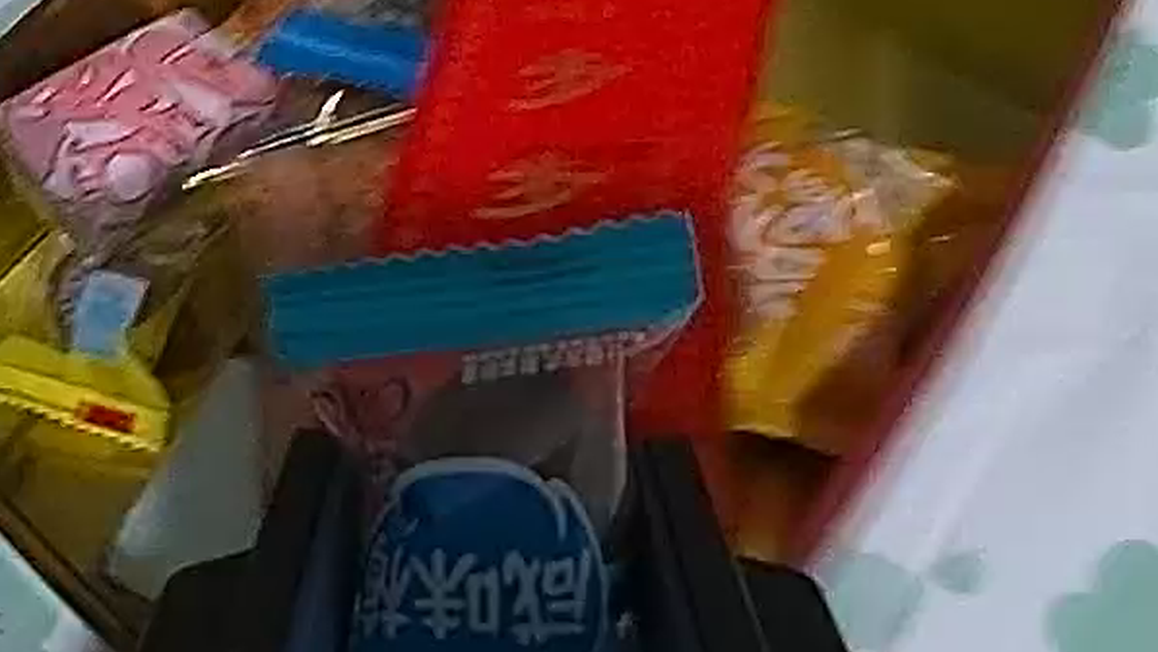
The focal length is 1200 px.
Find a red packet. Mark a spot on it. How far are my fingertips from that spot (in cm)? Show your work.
Where the fingertips would meet: at (494, 477), depth ≈ 12.9 cm
Red packet: at (588, 90), depth ≈ 17.9 cm
Ahead = object depth - fingertip depth = 17.9 - 12.9 = 5.0 cm
Right of the fingertips ≈ 1.4 cm
Down from the fingertips ≈ -4.5 cm
Total distance = sqrt(ahead^2 + right^2 + down^2) = sqrt(5.0^2 + 1.4^2 + (-4.5)^2) = 6.9 cm
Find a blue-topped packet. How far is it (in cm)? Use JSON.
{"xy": [470, 379], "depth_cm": 11.2}
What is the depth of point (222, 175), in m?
0.211
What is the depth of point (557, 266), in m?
0.114
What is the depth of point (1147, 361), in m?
0.192
